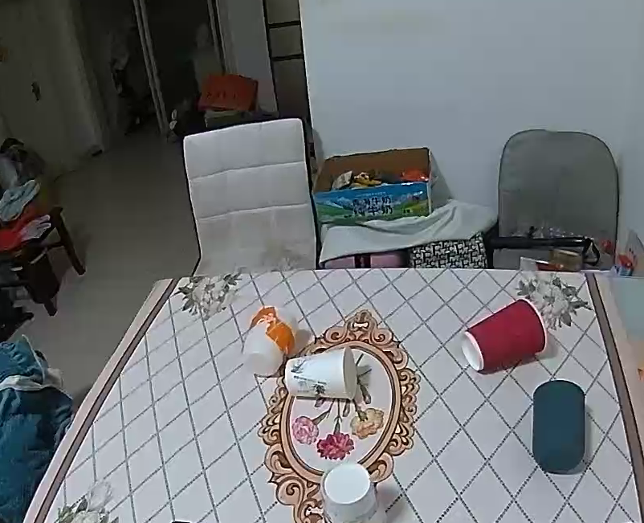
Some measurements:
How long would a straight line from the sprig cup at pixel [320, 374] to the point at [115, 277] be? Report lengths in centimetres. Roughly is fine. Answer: 227 centimetres
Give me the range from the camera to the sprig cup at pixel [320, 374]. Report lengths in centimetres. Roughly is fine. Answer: 65 centimetres
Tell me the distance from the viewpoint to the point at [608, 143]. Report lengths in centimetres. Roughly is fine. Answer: 135 centimetres
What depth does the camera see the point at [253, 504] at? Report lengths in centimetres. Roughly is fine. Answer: 55 centimetres
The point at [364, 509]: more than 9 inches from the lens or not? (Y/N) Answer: Y
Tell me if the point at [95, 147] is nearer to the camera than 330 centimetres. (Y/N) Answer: N
